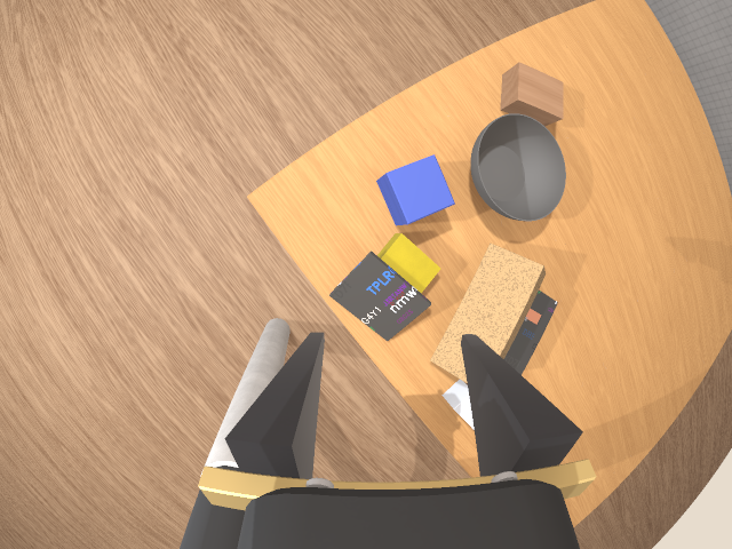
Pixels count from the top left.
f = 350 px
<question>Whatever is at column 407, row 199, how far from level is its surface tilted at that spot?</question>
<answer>approximately 0 degrees</answer>
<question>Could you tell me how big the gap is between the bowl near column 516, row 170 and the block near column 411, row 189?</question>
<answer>approximately 0.039 meters</answer>
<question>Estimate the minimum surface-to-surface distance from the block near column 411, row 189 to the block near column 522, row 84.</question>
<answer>approximately 0.148 meters</answer>
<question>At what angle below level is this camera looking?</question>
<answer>approximately 79 degrees</answer>
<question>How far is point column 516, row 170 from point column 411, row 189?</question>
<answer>approximately 0.178 meters</answer>
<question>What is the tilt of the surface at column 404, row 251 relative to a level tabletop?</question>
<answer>approximately 0 degrees</answer>
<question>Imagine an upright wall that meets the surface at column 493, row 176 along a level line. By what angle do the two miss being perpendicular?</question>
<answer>approximately 0 degrees</answer>
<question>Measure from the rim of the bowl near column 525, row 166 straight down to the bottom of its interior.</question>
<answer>approximately 0.055 meters</answer>
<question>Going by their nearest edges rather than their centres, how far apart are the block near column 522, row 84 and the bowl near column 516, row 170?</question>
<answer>approximately 0.025 meters</answer>
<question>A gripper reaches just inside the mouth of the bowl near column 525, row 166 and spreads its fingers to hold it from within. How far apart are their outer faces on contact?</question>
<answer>approximately 0.127 meters</answer>
